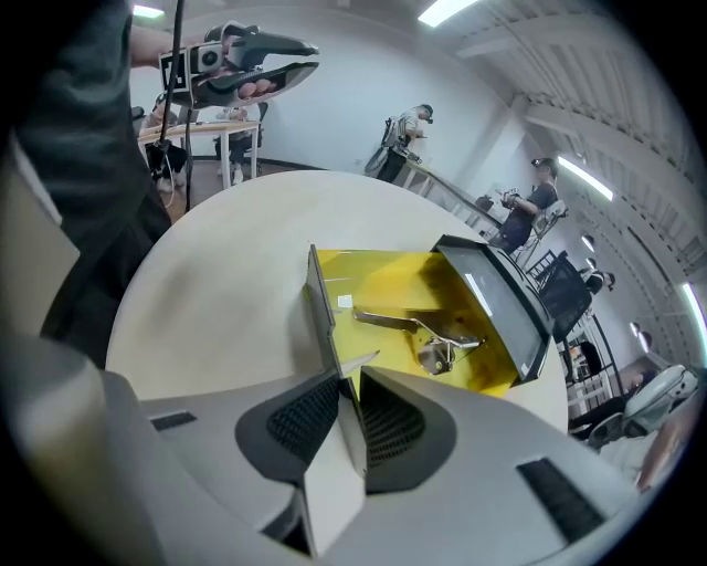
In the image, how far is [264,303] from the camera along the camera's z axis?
6.15 inches

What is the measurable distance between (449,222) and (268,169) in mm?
2774

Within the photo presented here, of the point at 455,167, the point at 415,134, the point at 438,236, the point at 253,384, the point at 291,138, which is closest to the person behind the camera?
the point at 253,384

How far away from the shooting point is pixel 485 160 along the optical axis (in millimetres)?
2101

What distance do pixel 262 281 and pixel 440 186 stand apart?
1968mm

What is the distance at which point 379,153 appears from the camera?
1.998 metres

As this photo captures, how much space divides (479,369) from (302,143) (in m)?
3.177

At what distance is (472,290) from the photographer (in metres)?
0.177

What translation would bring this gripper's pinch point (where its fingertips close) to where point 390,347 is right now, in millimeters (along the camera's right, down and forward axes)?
(44, 11, 49)

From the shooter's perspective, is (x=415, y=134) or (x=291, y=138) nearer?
(x=415, y=134)

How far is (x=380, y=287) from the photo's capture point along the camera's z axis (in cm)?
19.2

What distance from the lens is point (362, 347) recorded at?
151mm

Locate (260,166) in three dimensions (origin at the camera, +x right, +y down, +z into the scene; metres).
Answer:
(-1.411, -1.770, 2.056)

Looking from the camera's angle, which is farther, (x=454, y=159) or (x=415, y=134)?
(x=454, y=159)

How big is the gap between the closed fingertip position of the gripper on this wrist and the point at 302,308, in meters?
0.078

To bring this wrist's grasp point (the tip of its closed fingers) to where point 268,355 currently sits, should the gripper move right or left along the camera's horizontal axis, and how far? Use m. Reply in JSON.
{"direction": "left", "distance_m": 0.065}

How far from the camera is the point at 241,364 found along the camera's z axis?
0.116m

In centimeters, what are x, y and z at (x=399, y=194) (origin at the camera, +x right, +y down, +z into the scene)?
(15.7, -29.7, 51.3)

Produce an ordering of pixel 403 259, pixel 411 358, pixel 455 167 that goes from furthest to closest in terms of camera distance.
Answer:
1. pixel 455 167
2. pixel 403 259
3. pixel 411 358

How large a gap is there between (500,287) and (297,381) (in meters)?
0.295

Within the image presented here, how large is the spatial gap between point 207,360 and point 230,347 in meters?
0.024

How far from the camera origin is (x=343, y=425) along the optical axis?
110 millimetres

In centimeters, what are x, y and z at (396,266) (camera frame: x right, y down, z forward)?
(5.3, -1.9, 20.0)

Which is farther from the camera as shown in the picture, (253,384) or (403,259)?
(403,259)

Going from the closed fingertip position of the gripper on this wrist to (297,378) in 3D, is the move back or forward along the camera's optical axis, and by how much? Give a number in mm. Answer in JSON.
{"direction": "back", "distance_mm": 23}

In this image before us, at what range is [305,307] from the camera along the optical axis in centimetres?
16.8

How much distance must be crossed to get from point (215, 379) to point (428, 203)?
70.5 centimetres
